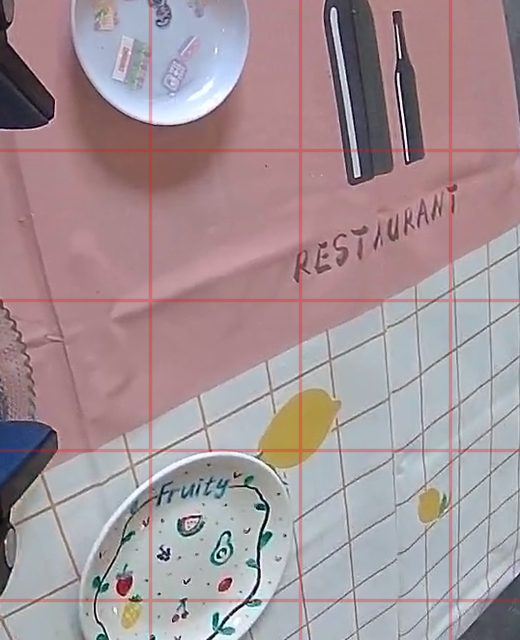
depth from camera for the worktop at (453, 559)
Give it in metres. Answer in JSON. {"estimate_m": 0.608}
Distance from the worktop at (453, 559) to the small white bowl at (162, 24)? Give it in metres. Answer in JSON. {"estimate_m": 0.508}
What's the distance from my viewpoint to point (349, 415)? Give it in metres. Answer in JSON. {"estimate_m": 0.465}
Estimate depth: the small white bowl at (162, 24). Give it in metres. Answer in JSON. {"estimate_m": 0.318}
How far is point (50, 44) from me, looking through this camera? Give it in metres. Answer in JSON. {"estimate_m": 0.287}
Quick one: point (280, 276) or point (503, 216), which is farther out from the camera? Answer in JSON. {"estimate": "point (503, 216)"}
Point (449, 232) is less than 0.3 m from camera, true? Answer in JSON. {"estimate": false}
